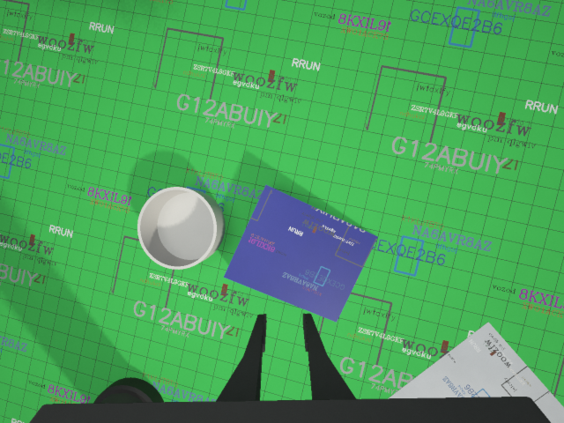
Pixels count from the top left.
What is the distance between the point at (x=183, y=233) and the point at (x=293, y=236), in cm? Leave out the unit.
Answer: 13.6
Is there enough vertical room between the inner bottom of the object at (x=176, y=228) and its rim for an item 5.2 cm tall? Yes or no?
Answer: No.
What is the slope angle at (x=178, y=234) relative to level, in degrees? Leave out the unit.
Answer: 0
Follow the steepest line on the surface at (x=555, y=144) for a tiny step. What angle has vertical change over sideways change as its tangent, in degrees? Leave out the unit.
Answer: 0
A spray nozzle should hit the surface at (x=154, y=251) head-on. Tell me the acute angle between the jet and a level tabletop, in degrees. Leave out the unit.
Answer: 2
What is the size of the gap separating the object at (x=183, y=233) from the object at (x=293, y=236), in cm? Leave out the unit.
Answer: 2.4
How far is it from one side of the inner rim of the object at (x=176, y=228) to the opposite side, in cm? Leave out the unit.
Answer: 8.4
